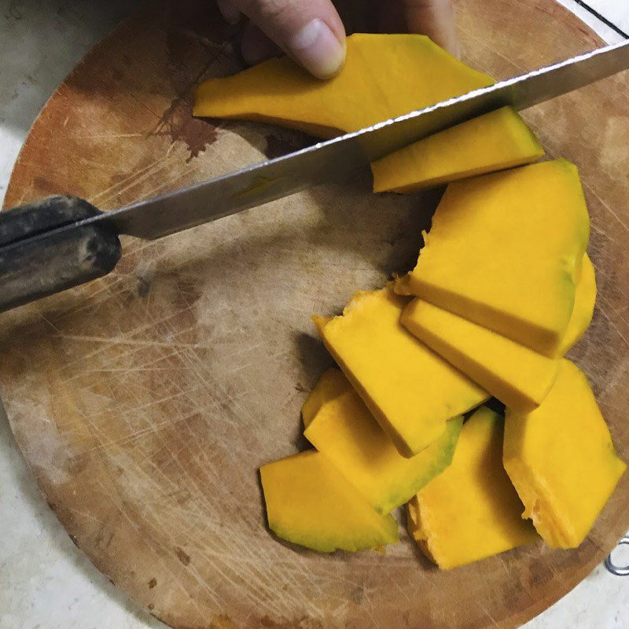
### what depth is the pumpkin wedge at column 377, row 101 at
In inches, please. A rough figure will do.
Estimated at 13 in.

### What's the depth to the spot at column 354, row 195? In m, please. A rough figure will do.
The spot at column 354, row 195 sits about 0.34 m away.

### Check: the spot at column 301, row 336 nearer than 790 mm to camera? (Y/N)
Y

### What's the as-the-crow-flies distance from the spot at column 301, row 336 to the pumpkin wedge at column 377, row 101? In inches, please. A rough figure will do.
Approximately 3 in.

